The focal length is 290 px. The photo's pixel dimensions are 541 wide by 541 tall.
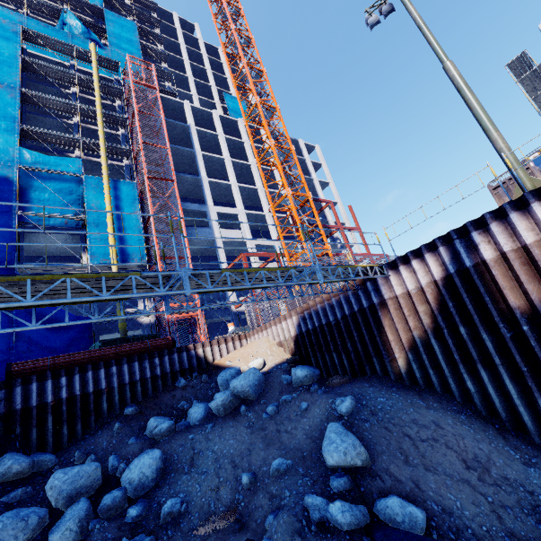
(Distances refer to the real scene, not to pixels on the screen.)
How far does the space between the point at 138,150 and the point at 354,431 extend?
96.1 feet

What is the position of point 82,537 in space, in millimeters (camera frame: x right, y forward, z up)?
(-4950, 7819, -7017)

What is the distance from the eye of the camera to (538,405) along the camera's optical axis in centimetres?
741

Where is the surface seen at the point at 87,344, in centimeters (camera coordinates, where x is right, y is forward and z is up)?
(-1203, 1926, -480)

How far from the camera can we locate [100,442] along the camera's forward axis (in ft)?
40.1

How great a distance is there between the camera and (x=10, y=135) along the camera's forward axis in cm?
2190

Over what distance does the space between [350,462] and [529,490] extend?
4068 millimetres

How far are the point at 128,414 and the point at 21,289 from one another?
10860mm

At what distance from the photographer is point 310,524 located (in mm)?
6322

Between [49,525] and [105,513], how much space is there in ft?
6.07

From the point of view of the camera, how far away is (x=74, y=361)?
13.8m

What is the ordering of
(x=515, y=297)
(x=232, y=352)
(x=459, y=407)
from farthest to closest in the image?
(x=232, y=352) > (x=459, y=407) > (x=515, y=297)

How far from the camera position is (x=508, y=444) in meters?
7.54

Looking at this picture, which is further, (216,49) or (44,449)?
(216,49)

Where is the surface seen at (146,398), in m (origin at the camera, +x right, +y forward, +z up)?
(-6.15, 14.56, -6.35)

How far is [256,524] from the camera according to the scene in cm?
735

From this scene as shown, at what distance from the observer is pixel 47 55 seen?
102 feet

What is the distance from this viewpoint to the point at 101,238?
73.9 feet

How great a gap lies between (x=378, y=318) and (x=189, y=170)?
3331 cm

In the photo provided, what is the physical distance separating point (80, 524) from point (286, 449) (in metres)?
5.83

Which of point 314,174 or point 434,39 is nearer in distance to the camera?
point 434,39

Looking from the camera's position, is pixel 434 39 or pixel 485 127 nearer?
pixel 485 127

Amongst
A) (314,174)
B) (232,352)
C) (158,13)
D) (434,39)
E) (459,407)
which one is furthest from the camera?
(158,13)
